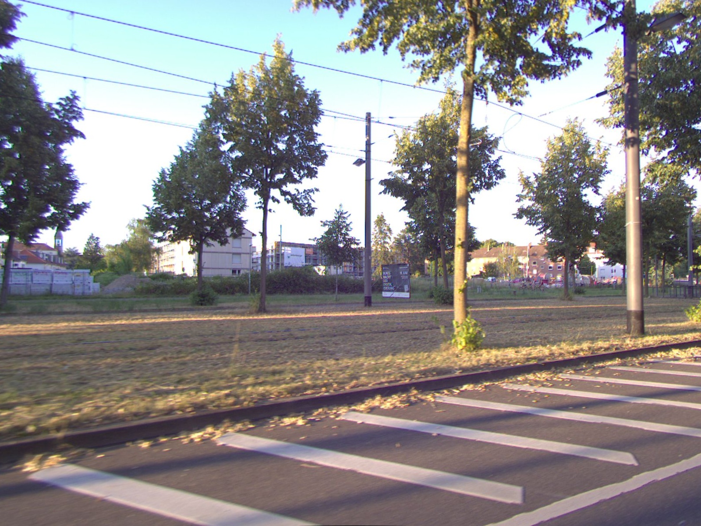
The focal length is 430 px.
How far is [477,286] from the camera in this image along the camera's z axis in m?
47.0

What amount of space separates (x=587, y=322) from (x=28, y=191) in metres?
26.9

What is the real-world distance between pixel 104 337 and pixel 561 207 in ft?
83.8

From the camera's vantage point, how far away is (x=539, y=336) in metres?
8.41

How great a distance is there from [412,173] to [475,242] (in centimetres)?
1814

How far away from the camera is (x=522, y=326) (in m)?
10.9

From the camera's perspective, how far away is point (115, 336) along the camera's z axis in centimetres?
926

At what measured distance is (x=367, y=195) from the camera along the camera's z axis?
19.9 metres

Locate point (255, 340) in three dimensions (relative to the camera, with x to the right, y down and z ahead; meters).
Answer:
(-1.89, 1.48, 8.59)

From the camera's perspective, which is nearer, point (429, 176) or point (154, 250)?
point (429, 176)

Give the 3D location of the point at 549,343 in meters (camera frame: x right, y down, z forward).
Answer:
(3.60, 1.40, 7.76)

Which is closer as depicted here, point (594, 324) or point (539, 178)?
point (594, 324)

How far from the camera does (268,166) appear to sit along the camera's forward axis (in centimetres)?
1910

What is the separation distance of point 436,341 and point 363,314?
618 centimetres

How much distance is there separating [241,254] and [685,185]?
66.2m

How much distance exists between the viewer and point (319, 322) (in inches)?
464

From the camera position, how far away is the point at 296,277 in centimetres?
4214

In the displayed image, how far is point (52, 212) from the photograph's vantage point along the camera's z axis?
76.6 ft

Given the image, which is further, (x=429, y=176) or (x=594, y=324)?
(x=429, y=176)

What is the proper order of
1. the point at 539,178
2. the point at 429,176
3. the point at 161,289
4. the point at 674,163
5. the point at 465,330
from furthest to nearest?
the point at 161,289
the point at 539,178
the point at 429,176
the point at 674,163
the point at 465,330

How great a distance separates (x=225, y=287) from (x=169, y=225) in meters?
13.4

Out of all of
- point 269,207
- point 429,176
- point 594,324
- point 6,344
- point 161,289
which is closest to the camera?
point 6,344

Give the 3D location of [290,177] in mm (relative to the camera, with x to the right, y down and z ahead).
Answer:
(-2497, -3414, 18024)
